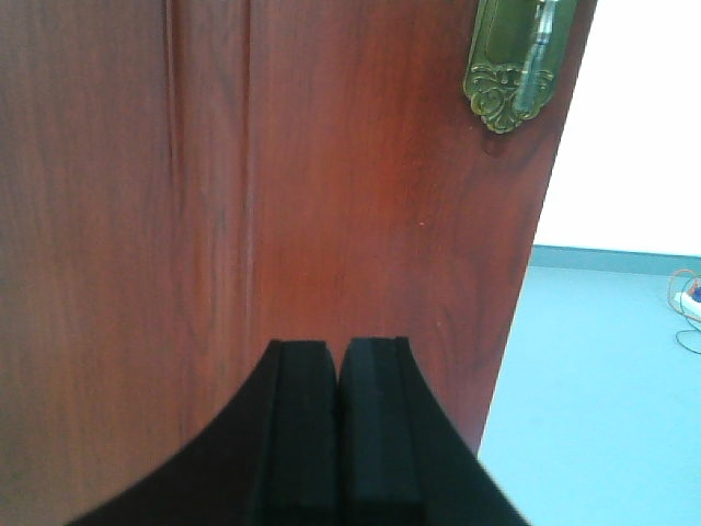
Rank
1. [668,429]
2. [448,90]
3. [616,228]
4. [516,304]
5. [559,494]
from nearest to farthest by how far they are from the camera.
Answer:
1. [448,90]
2. [516,304]
3. [559,494]
4. [668,429]
5. [616,228]

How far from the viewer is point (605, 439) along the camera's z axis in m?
1.778

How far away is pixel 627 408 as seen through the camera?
1928 millimetres

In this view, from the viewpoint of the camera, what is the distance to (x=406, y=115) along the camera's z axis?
0.452 metres

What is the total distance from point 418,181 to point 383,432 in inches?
16.33

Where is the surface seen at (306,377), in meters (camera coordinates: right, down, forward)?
(-0.005, 0.024, 0.095)

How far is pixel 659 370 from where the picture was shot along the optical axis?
2145mm

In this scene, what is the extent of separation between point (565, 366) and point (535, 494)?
70.0 centimetres

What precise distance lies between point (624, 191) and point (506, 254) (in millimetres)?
2558

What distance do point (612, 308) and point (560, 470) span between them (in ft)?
3.860

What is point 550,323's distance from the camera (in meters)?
2.398

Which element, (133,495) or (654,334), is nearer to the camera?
(133,495)

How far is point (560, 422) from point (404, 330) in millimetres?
1532

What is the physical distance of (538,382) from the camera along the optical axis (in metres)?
2.017

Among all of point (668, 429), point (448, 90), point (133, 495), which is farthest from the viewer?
point (668, 429)

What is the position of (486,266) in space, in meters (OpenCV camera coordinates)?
(0.147, 0.027, 0.536)

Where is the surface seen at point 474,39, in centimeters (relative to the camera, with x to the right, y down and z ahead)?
(10.5, -15.3, 42.1)

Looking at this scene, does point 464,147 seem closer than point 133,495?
No

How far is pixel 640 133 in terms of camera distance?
8.533 feet

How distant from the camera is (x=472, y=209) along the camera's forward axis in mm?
503

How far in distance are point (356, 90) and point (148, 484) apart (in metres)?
0.399

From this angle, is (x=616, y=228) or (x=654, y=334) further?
(x=616, y=228)

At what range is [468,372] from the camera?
0.601m
